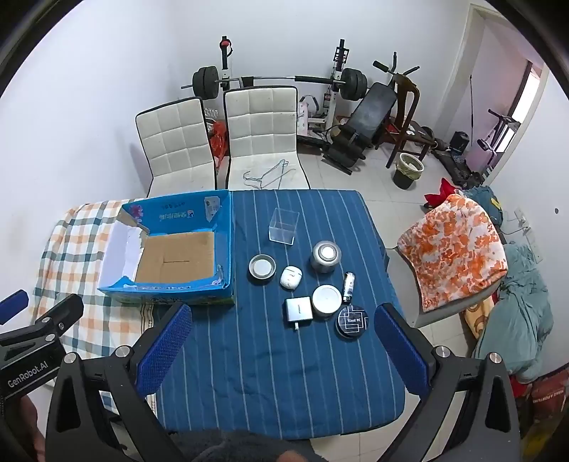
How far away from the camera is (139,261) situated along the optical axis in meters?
0.510

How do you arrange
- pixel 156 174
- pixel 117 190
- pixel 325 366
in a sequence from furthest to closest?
pixel 156 174, pixel 117 190, pixel 325 366

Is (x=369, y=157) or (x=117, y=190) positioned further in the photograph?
(x=369, y=157)

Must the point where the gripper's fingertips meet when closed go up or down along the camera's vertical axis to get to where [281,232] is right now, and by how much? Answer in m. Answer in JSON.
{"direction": "up", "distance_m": 0.063}

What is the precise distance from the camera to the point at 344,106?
1.940 metres

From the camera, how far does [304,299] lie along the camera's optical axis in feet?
1.541

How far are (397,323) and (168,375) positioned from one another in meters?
0.478

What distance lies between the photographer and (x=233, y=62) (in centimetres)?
152.0

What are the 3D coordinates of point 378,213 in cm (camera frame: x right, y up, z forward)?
(74.3, 22.8, 157.9)

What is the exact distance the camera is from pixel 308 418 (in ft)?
1.113

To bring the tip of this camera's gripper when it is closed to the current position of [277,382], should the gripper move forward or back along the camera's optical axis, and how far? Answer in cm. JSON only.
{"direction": "forward", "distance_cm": 25.3}

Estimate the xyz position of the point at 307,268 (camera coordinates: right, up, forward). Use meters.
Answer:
(0.059, -0.062, 0.520)

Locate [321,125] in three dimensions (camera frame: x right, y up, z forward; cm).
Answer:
(40.7, 122.3, 204.2)

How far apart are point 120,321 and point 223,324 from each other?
0.927 feet

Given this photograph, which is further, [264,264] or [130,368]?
[264,264]

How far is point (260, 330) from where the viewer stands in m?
0.438

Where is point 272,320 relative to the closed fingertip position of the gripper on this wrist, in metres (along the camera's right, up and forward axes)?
(-0.023, -0.129, 0.322)

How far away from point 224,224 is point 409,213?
63.01 inches

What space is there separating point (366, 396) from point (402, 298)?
525 millimetres

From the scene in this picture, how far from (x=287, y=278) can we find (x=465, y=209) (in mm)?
685

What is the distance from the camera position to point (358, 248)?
0.555 meters

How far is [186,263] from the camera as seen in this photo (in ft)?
1.689

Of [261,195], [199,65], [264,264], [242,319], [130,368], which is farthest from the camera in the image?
[199,65]

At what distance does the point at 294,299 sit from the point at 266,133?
3.589 ft

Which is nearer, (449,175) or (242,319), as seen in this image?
(242,319)

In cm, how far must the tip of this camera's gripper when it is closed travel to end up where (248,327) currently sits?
35.0

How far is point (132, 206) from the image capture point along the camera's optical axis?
1.611 ft
